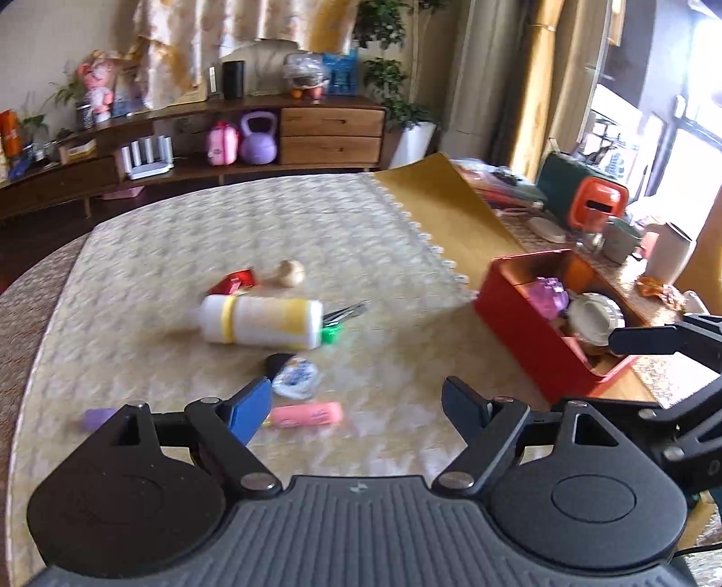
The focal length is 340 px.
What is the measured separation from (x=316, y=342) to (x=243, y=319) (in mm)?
67

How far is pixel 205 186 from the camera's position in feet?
5.161

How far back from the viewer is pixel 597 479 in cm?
4.9

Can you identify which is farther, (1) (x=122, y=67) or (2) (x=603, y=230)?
(1) (x=122, y=67)

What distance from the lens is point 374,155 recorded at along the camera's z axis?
1.609 meters

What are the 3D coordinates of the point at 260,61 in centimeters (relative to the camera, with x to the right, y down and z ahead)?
(-51.6, -127.0, 141.3)

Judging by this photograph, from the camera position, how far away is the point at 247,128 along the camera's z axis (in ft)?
4.607

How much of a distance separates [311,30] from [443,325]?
5.488 ft

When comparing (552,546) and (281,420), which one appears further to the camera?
(281,420)

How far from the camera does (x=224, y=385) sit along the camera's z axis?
271 mm

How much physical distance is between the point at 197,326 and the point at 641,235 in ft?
2.653

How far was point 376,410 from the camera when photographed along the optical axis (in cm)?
27.1

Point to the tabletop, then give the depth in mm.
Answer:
(189, 235), 438 mm

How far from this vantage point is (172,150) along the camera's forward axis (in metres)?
1.511

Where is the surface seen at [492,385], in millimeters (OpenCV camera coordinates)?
(130, 81, 300)

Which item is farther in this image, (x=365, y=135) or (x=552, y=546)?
(x=365, y=135)

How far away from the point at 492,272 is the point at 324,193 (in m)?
0.344

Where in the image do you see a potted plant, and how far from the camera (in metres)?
[408, 113], 1.510 metres

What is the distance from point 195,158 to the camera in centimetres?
151.8
